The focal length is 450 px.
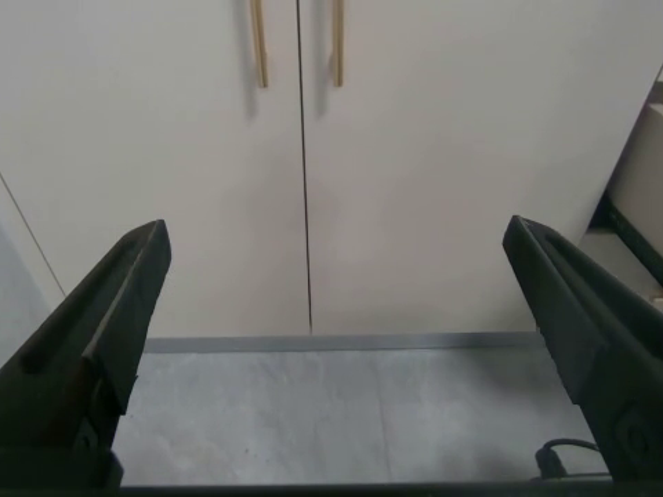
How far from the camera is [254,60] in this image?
1.548ft

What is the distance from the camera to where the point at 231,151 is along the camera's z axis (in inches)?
21.43

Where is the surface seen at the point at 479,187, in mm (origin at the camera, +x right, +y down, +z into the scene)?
(190, -79, 593)

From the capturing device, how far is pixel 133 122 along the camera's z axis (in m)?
0.51

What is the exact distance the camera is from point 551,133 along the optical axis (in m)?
0.55

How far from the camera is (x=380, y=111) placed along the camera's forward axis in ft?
1.71

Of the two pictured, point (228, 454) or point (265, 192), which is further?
point (228, 454)

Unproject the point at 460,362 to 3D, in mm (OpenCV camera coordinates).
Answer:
(243, 218, 861)

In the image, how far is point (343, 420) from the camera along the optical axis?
30.28 inches

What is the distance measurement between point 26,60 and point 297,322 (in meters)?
0.51

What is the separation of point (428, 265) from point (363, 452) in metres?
0.33

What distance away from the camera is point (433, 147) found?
21.81 inches

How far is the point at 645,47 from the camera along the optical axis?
1.603 feet

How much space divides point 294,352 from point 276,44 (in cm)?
57.7

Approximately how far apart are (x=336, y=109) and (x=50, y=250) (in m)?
0.46

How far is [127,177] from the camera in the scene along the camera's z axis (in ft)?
1.83

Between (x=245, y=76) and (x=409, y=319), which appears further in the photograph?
(x=409, y=319)

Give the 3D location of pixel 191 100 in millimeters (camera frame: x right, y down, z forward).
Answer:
(-160, -168, 501)

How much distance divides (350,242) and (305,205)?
0.09 metres

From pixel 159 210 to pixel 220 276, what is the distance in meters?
0.14

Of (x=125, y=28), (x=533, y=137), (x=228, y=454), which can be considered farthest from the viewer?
(x=228, y=454)

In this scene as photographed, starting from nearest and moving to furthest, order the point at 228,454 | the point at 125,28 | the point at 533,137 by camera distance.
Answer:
the point at 125,28, the point at 533,137, the point at 228,454

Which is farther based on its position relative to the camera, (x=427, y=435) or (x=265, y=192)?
(x=427, y=435)
